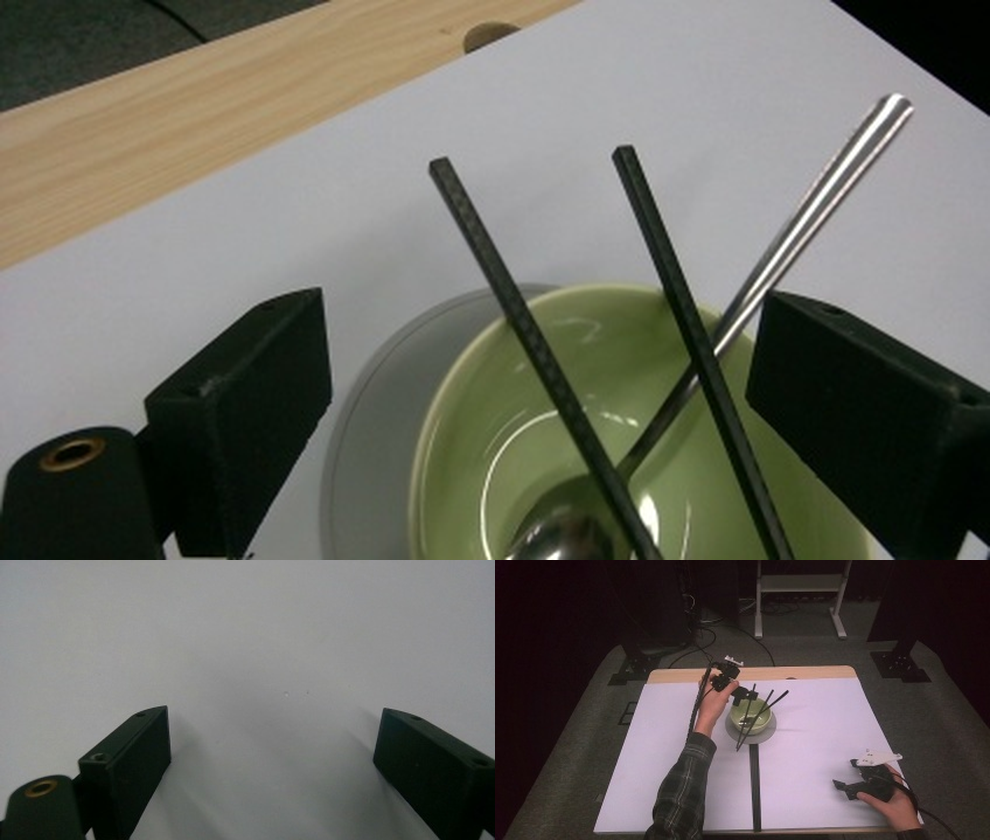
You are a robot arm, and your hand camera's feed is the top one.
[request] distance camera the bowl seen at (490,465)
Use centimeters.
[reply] Approximately 17.6cm.
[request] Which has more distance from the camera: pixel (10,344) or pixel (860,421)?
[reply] Pixel (10,344).
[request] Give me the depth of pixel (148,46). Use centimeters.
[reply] Approximately 105.0cm.
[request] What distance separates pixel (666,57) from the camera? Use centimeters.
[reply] Approximately 30.6cm.
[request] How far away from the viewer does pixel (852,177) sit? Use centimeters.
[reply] Approximately 13.8cm.
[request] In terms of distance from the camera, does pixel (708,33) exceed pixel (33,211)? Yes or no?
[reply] Yes.
